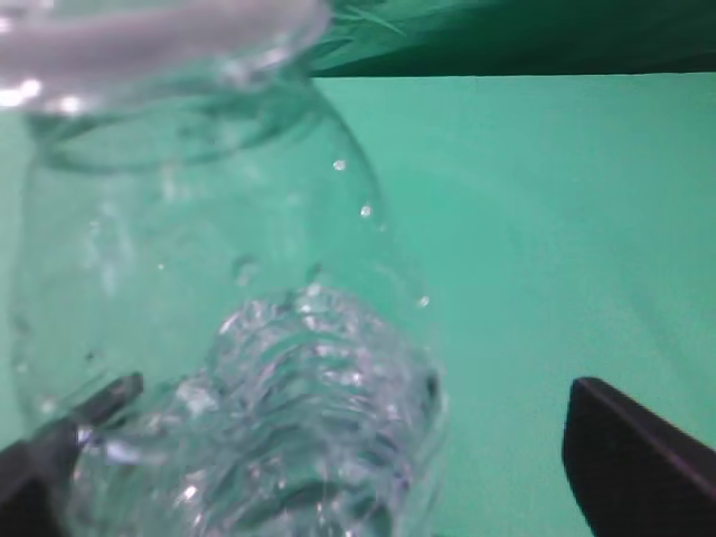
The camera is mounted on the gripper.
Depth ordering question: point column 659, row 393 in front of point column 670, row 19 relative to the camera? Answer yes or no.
yes
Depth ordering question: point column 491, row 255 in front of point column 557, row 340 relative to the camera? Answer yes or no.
no
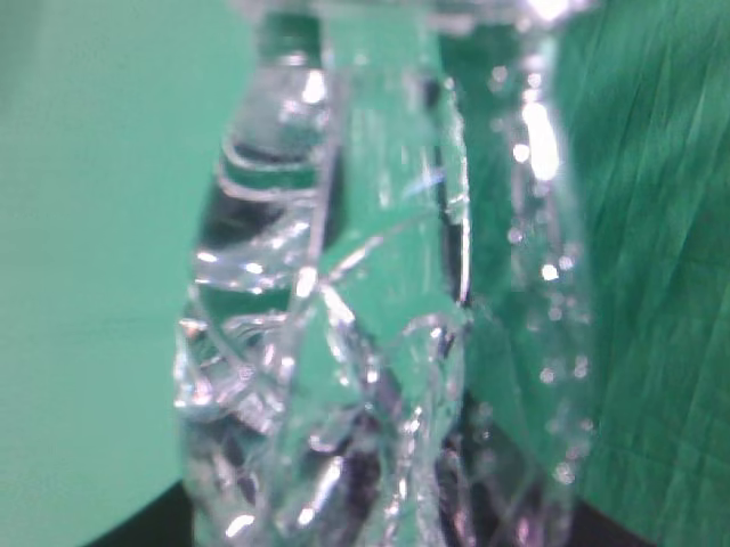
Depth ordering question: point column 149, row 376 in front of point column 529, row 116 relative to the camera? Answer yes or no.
yes
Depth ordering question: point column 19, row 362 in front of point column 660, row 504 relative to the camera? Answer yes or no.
yes
